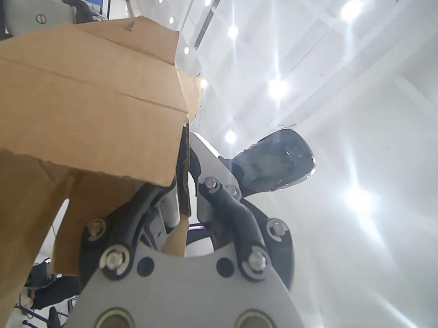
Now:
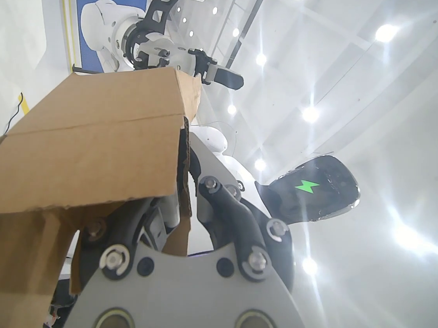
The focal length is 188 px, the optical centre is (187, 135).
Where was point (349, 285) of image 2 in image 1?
[306, 241]
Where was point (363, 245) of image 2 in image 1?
[318, 206]
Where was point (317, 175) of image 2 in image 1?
[278, 148]
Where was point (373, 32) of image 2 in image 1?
[339, 8]
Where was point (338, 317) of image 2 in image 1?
[298, 269]
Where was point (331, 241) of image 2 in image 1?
[291, 204]
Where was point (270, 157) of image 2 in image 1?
[240, 131]
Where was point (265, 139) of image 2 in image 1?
[235, 113]
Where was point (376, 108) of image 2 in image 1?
[336, 83]
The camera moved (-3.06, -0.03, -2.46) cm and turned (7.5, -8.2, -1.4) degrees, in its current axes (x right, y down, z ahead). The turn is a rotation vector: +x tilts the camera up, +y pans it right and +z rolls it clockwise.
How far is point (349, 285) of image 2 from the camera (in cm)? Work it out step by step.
In image 1: (306, 241)
Lens distortion: too large to triangulate
Depth by eye ≈ 306.6 cm
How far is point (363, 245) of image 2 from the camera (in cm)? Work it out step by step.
In image 1: (318, 206)
Lens distortion: too large to triangulate
Depth by eye ≈ 303.7 cm
